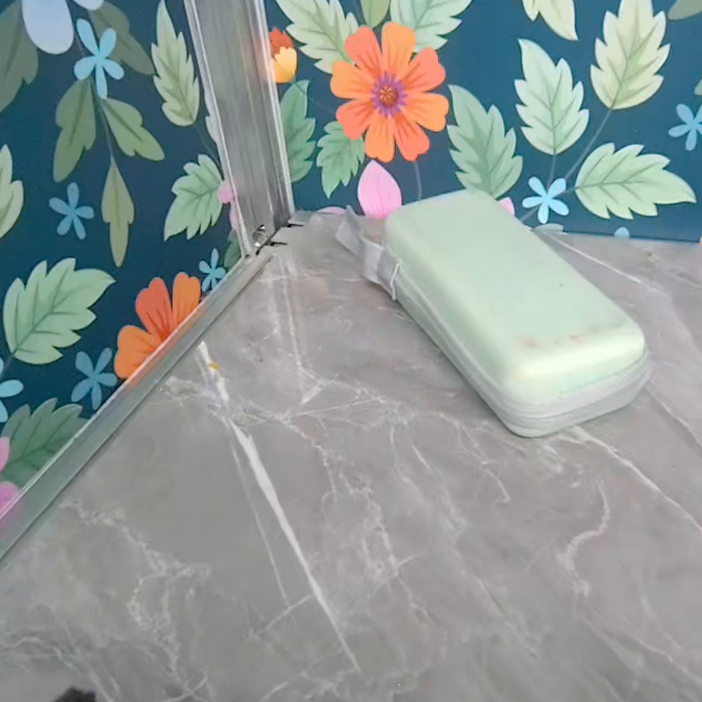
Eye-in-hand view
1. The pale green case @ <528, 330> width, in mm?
Approximately 73mm.
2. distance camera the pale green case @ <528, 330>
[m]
Approximately 0.267m.
